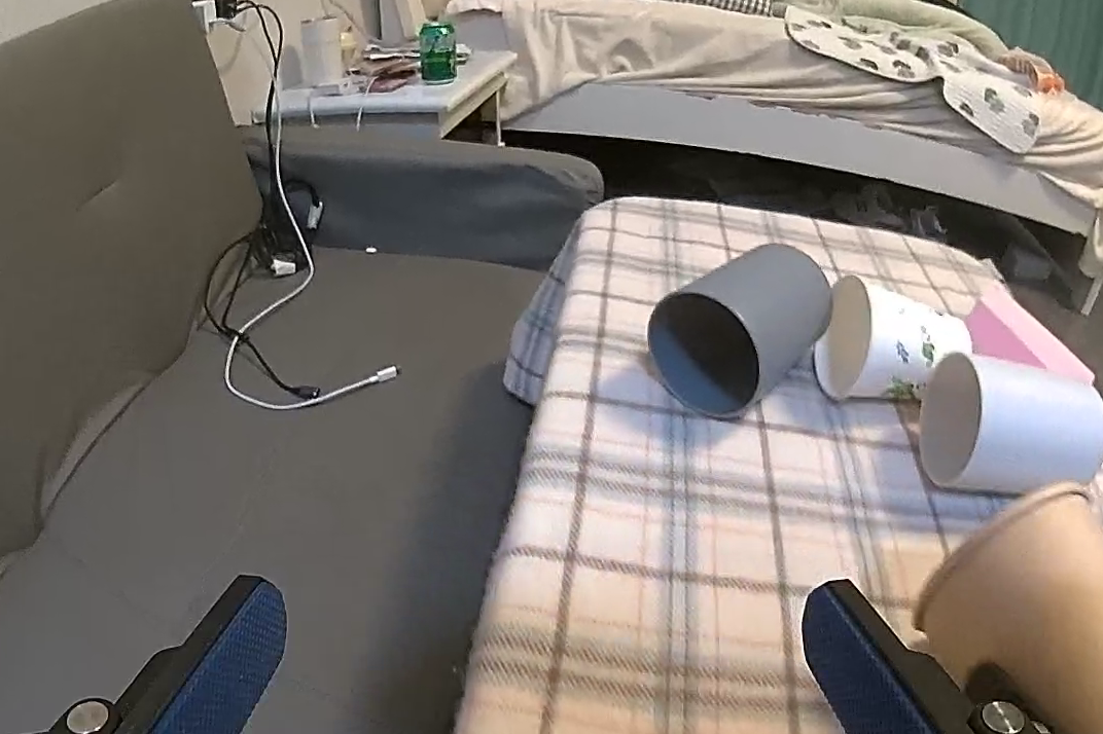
The side of the image the plain white cup at <1002, 426> must move toward to reach the grey cup at <756, 291> is the left.
If the brown paper cup at <1036, 597> were picked up and set down at the grey cup at <756, 291>, it would have traveled across the image to the left.
The plain white cup at <1002, 426> is the target; the vertical direction the grey cup at <756, 291> needs to travel in the image is down.
